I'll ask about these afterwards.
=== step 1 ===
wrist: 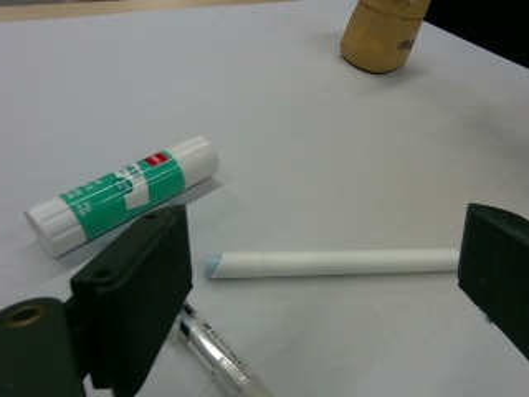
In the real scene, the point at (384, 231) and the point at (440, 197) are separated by 0.063 meters, point to point.
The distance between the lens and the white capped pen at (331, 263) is 0.184 meters.
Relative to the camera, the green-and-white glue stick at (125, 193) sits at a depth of 0.183 meters.
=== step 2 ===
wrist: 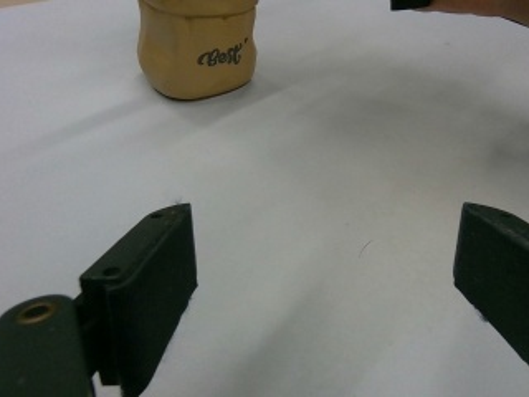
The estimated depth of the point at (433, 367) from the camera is 0.144 meters.
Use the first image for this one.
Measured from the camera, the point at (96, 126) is 0.253 meters away.
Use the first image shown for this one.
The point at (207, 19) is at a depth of 0.430 meters.
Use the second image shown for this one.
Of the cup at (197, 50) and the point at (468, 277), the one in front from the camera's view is the point at (468, 277).
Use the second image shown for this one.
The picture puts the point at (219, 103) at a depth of 0.265 meters.
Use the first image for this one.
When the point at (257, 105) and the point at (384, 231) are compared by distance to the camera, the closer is the point at (384, 231).
